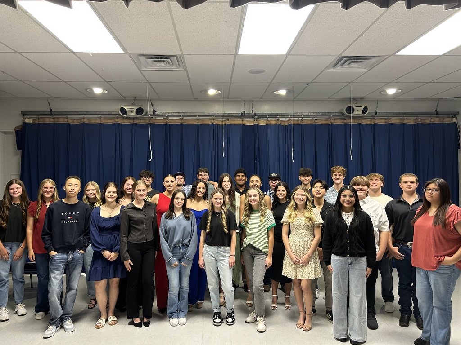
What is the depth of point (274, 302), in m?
4.477
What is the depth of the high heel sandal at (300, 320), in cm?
408.0
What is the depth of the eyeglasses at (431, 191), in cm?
341.1
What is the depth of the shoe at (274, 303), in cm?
452.0
